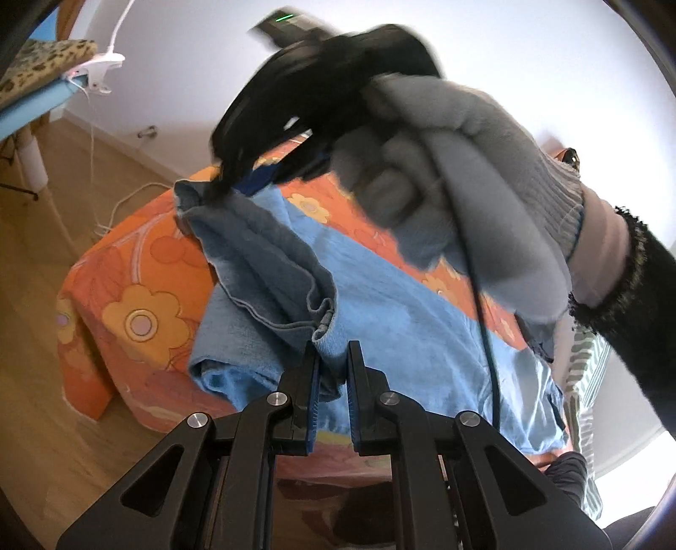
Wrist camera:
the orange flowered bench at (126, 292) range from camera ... 145 mm
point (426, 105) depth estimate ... 80 mm
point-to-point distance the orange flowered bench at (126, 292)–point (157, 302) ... 27 mm
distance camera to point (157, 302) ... 157 mm
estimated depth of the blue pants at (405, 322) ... 285 mm
